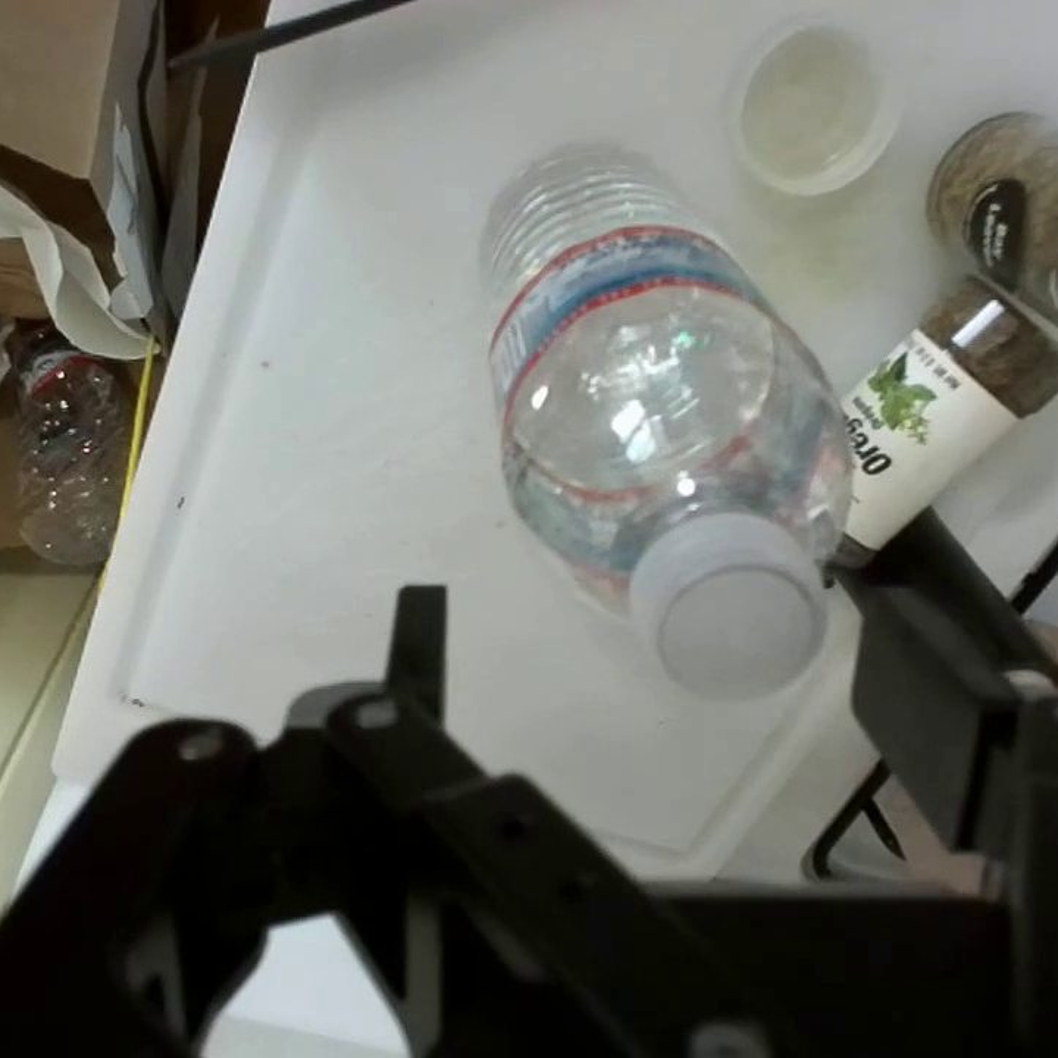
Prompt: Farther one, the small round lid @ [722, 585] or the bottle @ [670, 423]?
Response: bottle

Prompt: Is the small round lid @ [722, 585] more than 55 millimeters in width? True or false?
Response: false

